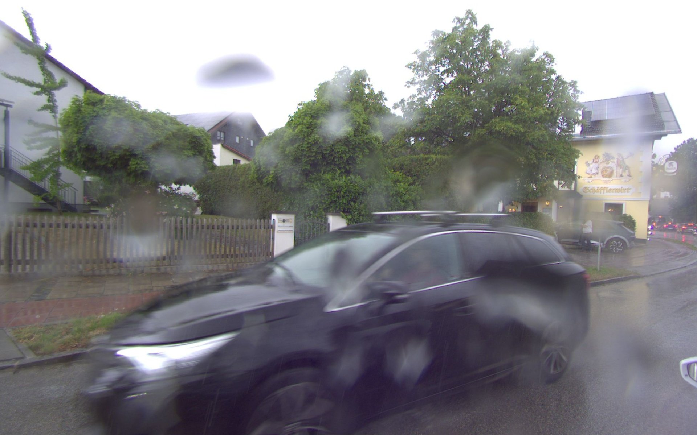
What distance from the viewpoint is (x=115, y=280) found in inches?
269

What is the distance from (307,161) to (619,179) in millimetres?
23556

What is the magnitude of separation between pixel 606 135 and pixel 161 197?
1015 inches

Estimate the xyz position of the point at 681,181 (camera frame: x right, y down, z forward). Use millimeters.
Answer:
(63119, -7180, 68207)

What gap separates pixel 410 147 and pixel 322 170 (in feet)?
25.6

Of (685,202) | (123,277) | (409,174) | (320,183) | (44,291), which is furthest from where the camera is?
(685,202)

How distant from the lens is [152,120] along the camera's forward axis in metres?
10.4

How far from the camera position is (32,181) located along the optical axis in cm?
1594

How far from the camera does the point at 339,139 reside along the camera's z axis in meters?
9.45

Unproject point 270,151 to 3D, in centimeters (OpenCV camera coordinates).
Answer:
(-216, -176, 956)

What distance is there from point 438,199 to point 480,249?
8605 millimetres

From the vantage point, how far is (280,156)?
9525 mm

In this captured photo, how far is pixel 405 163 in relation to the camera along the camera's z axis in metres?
12.4

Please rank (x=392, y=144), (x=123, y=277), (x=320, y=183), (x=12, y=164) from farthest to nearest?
(x=12, y=164) → (x=392, y=144) → (x=320, y=183) → (x=123, y=277)

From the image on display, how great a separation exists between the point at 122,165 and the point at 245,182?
906 centimetres

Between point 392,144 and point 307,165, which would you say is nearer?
point 307,165

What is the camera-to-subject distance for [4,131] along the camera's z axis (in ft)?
53.5

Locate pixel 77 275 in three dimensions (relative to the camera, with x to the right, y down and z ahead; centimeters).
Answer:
(-503, 98, 657)

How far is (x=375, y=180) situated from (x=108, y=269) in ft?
22.1

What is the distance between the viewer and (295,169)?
963cm

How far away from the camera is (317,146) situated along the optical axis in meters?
9.38

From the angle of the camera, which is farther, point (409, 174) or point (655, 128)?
point (655, 128)

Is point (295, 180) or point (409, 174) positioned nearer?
point (295, 180)
